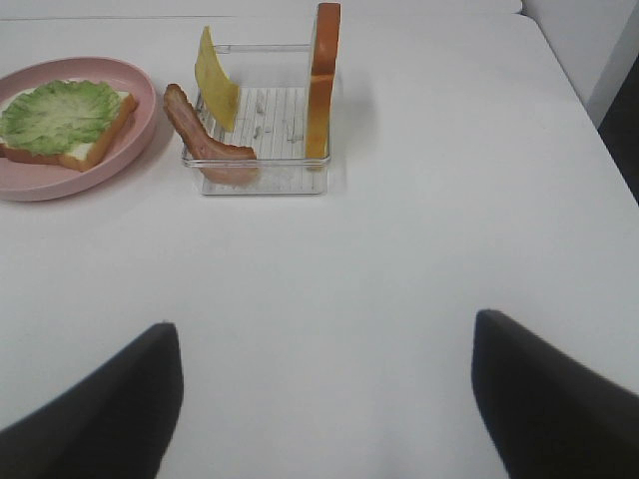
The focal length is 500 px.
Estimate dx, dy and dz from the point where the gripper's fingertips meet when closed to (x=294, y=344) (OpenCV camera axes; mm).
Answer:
(-19, 62, 254)

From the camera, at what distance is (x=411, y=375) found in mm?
357

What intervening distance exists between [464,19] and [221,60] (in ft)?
1.103

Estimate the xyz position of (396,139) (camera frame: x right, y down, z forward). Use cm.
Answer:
(8.1, -8.6, 52.3)

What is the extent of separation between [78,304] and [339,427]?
0.745 ft

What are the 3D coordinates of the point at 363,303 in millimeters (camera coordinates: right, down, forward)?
(35, 66, 395)

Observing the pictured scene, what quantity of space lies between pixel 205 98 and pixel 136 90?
0.369 ft

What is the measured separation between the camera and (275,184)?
464 mm

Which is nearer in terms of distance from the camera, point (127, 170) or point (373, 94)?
point (127, 170)

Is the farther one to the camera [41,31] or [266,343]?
[41,31]

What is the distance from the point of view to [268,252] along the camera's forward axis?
16.94 inches

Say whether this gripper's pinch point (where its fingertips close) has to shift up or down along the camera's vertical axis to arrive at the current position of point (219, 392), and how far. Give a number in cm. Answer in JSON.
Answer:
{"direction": "down", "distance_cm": 8.9}

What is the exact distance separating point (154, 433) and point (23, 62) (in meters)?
0.661

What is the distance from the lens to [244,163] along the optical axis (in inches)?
17.43

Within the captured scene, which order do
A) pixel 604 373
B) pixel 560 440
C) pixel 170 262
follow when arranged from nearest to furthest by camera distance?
pixel 560 440, pixel 604 373, pixel 170 262

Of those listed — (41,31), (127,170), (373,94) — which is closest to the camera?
(127,170)

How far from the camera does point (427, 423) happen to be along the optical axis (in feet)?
1.100

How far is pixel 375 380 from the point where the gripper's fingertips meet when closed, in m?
0.251

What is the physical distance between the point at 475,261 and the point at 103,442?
37.8 cm

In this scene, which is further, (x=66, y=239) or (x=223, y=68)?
(x=223, y=68)

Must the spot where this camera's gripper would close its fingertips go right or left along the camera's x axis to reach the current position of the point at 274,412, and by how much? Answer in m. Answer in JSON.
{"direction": "left", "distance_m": 0.031}

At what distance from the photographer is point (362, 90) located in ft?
1.897

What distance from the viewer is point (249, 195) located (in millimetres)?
474

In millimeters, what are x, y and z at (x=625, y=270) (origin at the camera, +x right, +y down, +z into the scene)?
(249, 41, 411)

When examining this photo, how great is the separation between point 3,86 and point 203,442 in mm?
455

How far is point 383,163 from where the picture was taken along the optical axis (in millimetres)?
500

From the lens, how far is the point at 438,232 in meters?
0.441
